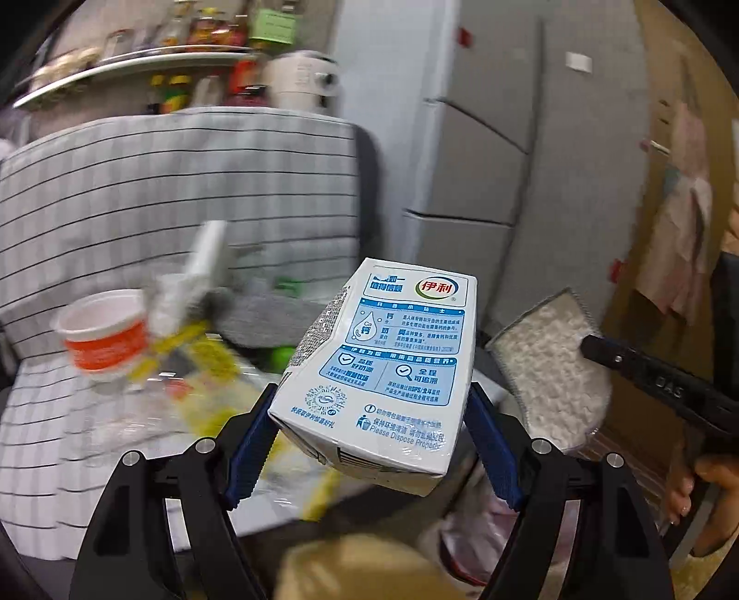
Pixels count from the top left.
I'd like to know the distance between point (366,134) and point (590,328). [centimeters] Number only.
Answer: 51.6
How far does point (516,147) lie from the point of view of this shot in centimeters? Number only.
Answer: 68.4
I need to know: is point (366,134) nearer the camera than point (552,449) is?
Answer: No
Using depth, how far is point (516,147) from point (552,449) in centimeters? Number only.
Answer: 91.8
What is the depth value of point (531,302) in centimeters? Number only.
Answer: 96.5
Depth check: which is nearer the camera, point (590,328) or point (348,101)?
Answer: point (590,328)
